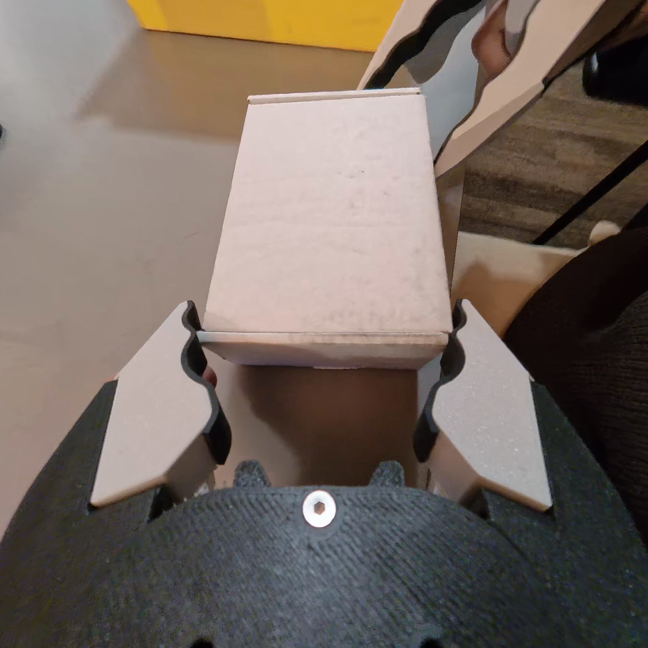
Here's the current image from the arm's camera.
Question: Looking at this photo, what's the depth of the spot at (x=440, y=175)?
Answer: 16.6 cm.

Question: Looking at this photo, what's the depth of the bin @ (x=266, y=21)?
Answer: 25.8 cm.

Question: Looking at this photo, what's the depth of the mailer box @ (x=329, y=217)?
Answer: 13.1 cm.

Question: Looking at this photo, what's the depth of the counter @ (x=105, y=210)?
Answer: 20.3 cm.

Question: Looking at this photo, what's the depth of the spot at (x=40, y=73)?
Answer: 25.8 cm.

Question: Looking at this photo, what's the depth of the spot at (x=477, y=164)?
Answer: 119.7 cm.

